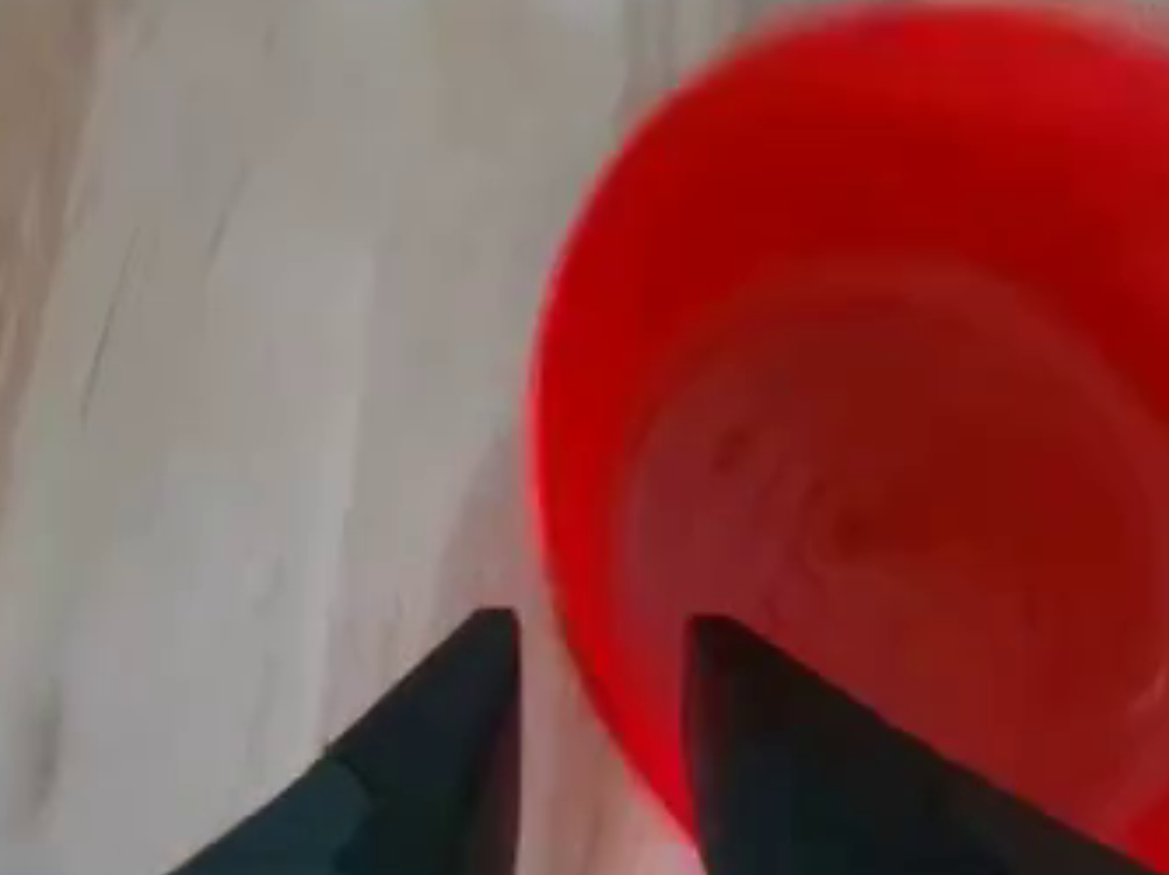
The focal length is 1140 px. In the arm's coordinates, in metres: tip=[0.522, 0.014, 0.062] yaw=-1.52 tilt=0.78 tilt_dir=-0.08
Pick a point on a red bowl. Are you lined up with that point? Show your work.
Red bowl: pixel (1037, 390)
Where the gripper would land if it went straight down: (576, 734)
Offset right in the image ~ 0.053 m
Offset up in the image ~ 0.038 m
Image right, in the arm's axes = (cos(yaw), sin(yaw)) = (cos(-1.52), sin(-1.52)) = (0.051, -0.999)
Image up, in the arm's axes = (-sin(yaw), cos(yaw)) = (0.999, 0.051)
Move = offset right * image right + offset up * image up = 0.053 * (0.051, -0.999) + 0.038 * (0.999, 0.051) = (0.041, -0.051) m
New position = tip + move = (0.522, 0.014) + (0.041, -0.051) = (0.563, -0.037) m
Distance to move = sqrt(0.041**2 + (-0.051)**2) = 0.065 m
Lined up (within 0.02 m)? 0.065 >= 0.02, so no
